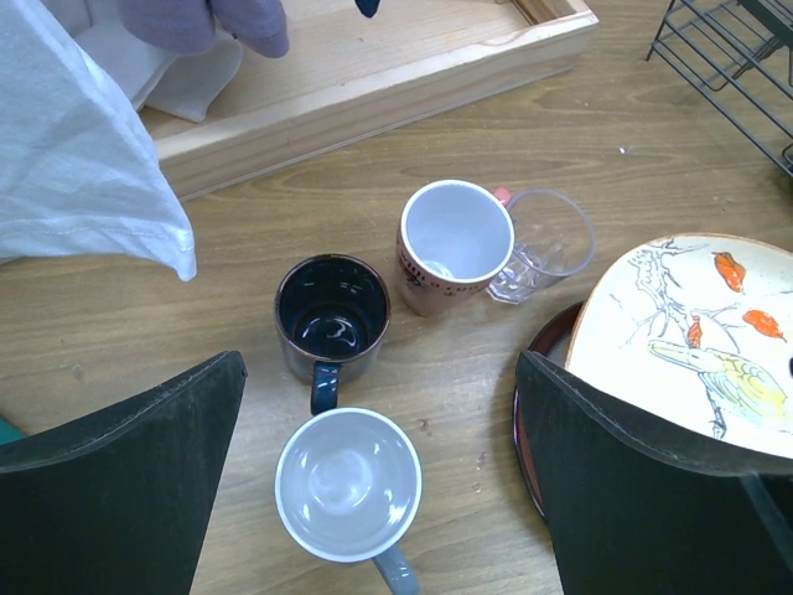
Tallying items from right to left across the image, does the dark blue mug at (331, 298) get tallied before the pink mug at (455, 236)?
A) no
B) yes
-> A
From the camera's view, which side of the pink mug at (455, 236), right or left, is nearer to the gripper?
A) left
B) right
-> A
